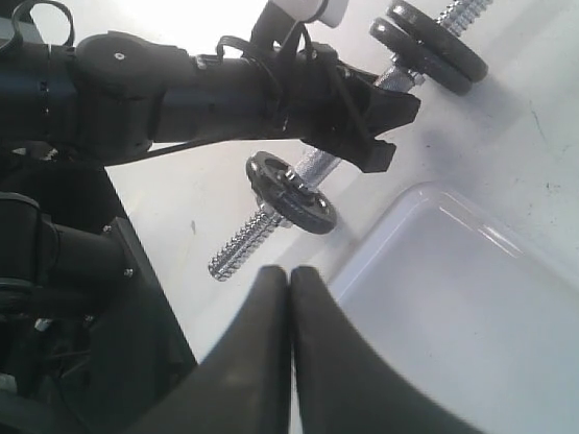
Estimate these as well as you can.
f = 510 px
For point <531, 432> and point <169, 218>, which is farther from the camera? point <169, 218>
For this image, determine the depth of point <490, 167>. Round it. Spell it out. thirty-nine centimetres
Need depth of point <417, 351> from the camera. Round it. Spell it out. thirty-nine centimetres
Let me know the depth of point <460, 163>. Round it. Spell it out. forty centimetres
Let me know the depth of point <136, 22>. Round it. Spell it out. sixty-eight centimetres
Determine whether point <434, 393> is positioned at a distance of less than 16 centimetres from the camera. no
